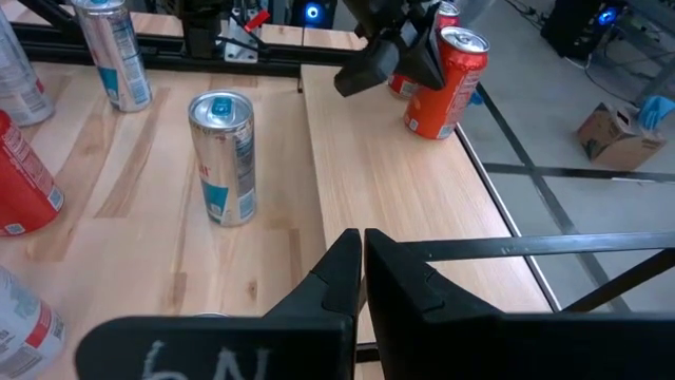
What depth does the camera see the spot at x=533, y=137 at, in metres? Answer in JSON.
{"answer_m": 2.05}
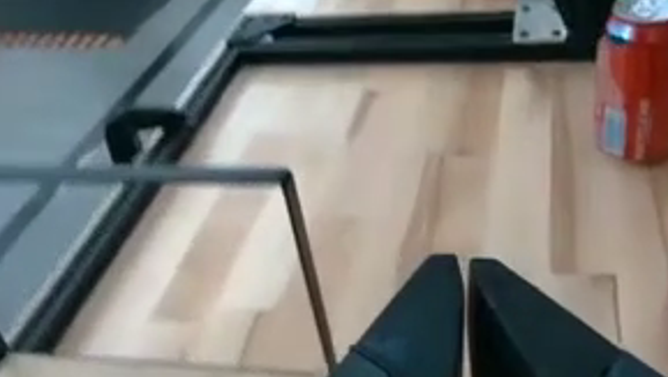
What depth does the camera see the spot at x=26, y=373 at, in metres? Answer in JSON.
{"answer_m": 0.44}
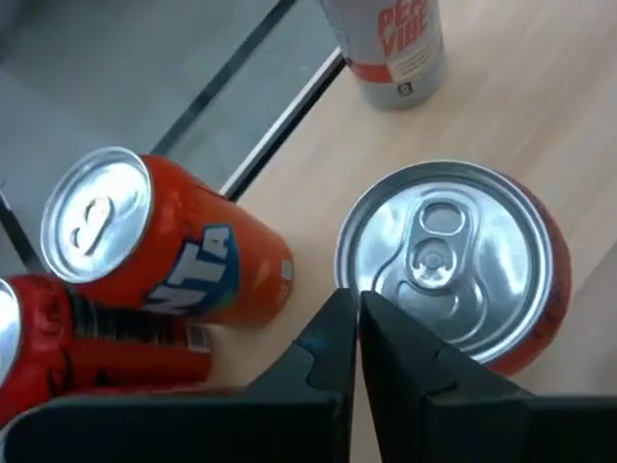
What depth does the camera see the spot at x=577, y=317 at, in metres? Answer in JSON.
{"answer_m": 0.23}
